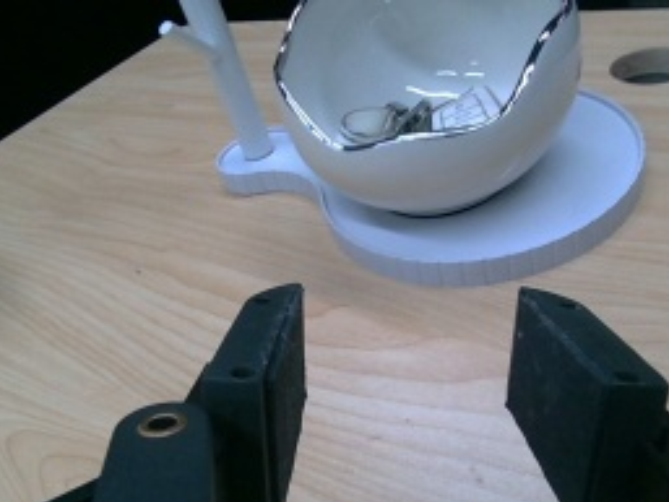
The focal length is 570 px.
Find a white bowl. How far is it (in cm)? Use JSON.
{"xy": [428, 84], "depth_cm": 31.1}
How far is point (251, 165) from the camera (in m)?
0.36
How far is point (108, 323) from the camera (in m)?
0.30
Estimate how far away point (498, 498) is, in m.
0.19
